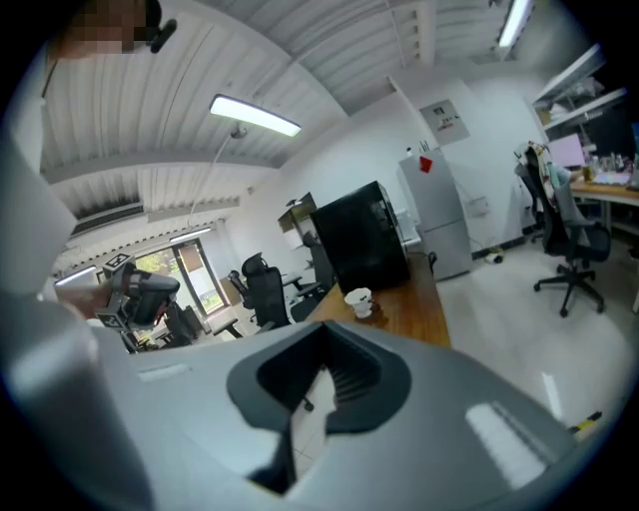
What distance is the cup @ 358,298 from the camera at in feet? Number only.
Answer:
1.8
Find the distance between pixel 437,143 and the camera. (Unit: feet) Number only.
Answer:
4.4
What's the camera depth reading for pixel 311,311 in feet? Number only.
Answer:
4.3
For this image, is pixel 328,168 less than 10 ft away from the camera?
Answer:
yep
pixel 245,265 or pixel 350,138 nearer to camera
Answer:
pixel 245,265
Pixel 213,276 is how far from the camera in feet? Number only.
Answer:
13.3
What's the camera's distance to pixel 407,163 in feet? Number only.
Answer:
4.4
